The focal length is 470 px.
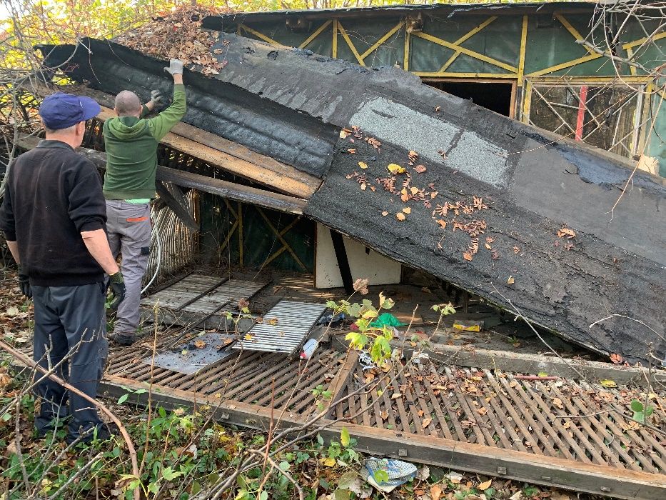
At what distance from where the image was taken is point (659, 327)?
4395 millimetres

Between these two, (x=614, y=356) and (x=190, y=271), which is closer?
(x=614, y=356)

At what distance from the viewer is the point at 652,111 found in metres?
7.12

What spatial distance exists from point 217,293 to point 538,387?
419cm

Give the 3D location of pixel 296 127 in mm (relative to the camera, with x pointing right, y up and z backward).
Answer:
(-441, 1483, -5652)

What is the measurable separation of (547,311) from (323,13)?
5.71 m

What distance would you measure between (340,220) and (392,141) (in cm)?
123

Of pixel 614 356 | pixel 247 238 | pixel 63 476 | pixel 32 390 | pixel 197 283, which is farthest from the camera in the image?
pixel 247 238

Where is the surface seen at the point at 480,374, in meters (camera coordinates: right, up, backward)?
(1.39, -1.17, -4.40)

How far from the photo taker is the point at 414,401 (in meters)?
3.98

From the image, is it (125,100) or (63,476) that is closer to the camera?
(63,476)

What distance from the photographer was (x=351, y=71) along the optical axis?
6371mm

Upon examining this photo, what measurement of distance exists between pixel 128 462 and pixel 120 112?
133 inches

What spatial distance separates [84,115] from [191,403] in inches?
90.8

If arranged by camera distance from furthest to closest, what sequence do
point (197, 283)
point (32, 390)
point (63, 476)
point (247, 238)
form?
point (247, 238)
point (197, 283)
point (32, 390)
point (63, 476)

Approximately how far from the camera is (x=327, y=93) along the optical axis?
19.6 ft

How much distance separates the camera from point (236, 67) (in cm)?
619

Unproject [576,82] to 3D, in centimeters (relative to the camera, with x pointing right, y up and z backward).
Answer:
(382, 263, -732)

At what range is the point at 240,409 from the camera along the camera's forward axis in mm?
3666

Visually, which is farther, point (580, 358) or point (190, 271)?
point (190, 271)

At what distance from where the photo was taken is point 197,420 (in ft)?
11.8

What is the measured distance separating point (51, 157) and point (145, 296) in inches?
139

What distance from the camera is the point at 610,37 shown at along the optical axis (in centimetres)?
714
